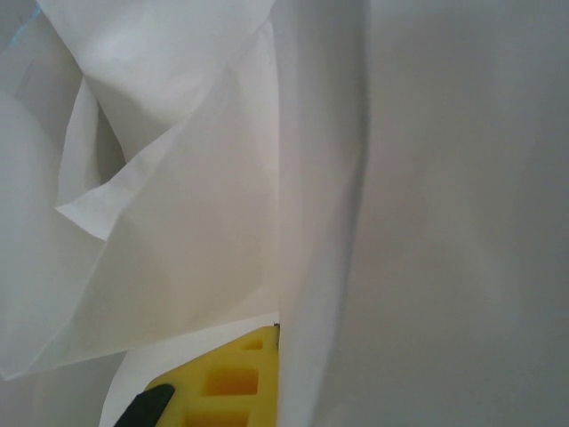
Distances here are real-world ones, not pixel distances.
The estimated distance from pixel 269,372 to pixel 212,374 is 1 cm.
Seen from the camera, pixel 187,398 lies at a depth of 6 cm.
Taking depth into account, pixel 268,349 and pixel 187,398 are 2 cm apart.
